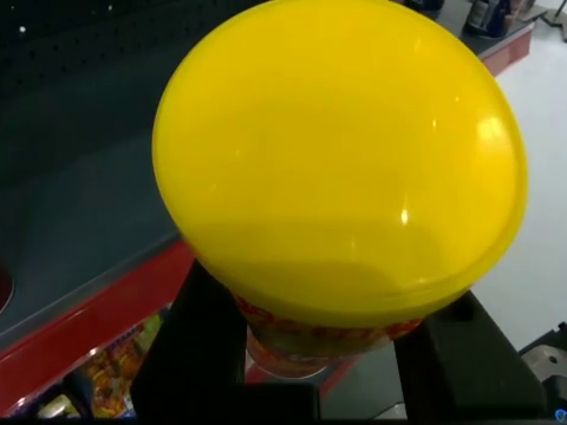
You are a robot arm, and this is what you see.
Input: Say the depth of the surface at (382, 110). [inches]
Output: 2.6 in.
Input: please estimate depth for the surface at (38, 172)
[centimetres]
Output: 34.3 cm.
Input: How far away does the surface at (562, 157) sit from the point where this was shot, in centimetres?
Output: 197.2 cm.
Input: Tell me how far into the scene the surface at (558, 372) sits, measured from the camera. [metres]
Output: 0.381 m.
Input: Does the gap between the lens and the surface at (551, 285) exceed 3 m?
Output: No.
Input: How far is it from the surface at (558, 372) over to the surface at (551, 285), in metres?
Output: 1.320 m.
